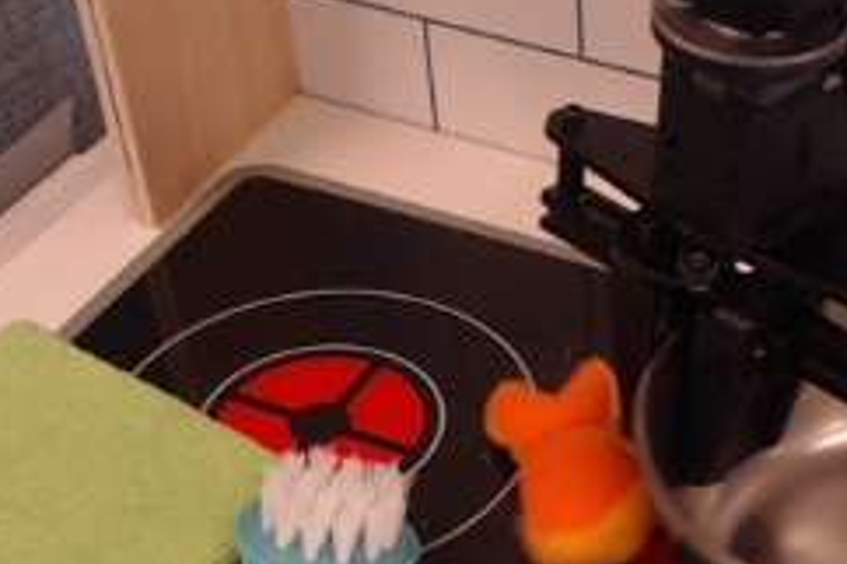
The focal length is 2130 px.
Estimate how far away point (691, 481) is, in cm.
48.6
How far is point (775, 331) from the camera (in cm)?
45.5
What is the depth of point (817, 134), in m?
0.44
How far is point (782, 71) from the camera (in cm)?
41.6
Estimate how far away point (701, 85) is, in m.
0.43
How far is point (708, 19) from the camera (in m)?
0.42
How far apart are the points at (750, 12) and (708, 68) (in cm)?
1.6
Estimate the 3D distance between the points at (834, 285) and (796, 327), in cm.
2.2
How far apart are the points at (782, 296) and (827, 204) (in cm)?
2.5
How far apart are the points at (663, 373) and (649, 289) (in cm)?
2.8
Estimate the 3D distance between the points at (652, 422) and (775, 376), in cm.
4.3
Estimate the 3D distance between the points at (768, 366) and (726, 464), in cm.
2.8
